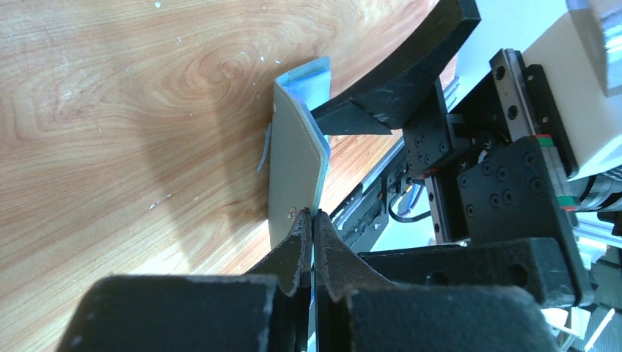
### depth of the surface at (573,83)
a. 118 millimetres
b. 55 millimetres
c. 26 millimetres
a. 118 millimetres

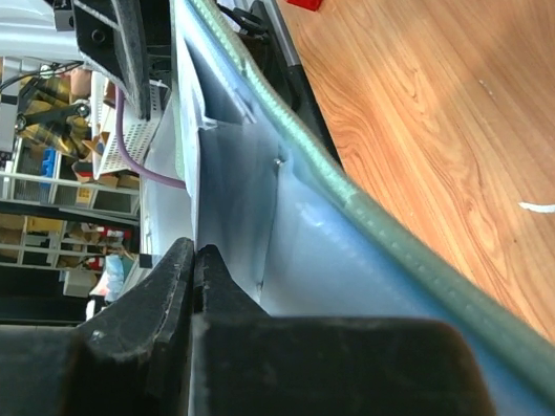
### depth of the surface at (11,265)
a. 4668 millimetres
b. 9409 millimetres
a. 4668 millimetres

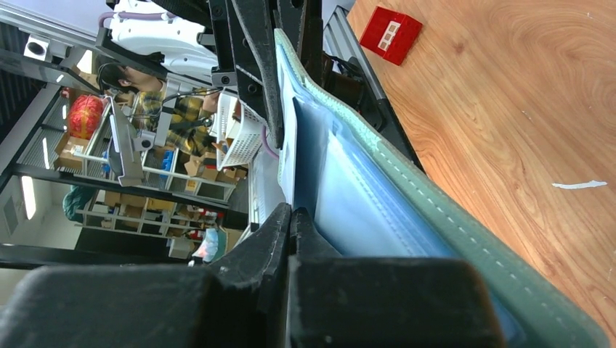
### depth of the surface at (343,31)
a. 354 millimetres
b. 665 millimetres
b. 665 millimetres

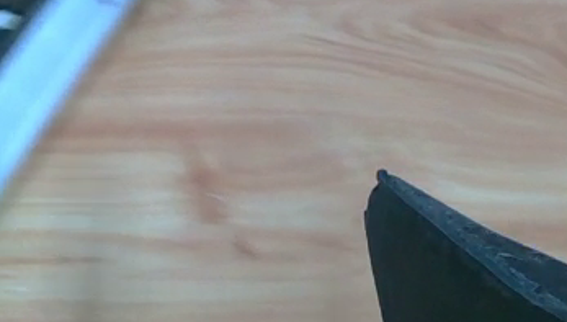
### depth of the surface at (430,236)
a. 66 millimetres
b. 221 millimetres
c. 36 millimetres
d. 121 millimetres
d. 121 millimetres

